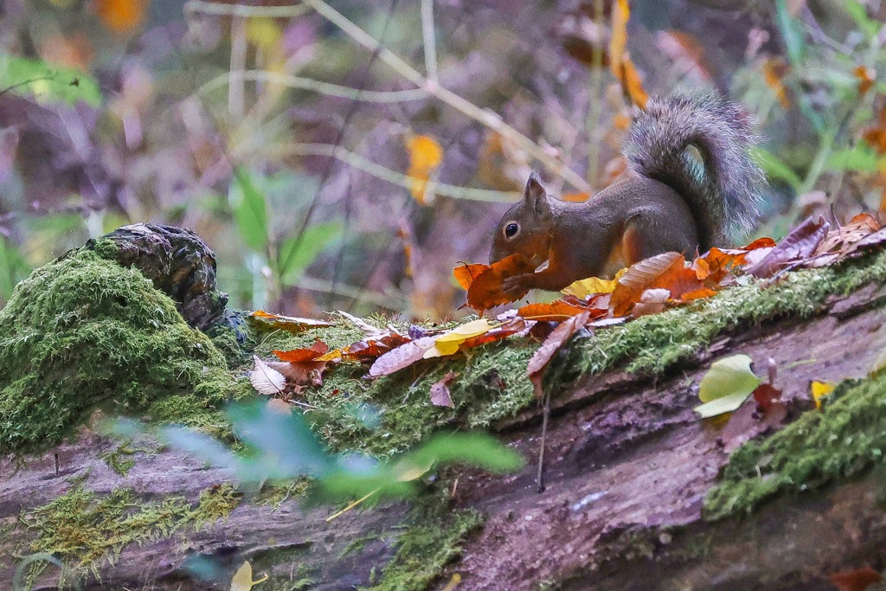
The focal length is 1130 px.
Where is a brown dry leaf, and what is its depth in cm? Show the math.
Position in the image: (792, 248)
Opposite edges: (754, 275), (827, 222)
Apparent size = √((827 − 754)² + (275 − 222)²) = 90 px
Actual size ≈ 6.6 cm
Depth = focal length × actual size / apparent size = 1130 × 6.6 / 90 = 82.9 cm
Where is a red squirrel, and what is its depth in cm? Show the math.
Position in the image: (649, 203)
Opposite edges: (505, 280), (754, 139)
Apparent size = √((754 − 505)² + (280 − 139)²) = 286 px
Actual size ≈ 26.9 cm
Depth = focal length × actual size / apparent size = 1130 × 26.9 / 286 = 106.3 cm
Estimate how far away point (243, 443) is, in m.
0.80
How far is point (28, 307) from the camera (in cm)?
89.4
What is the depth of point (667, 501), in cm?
65.2
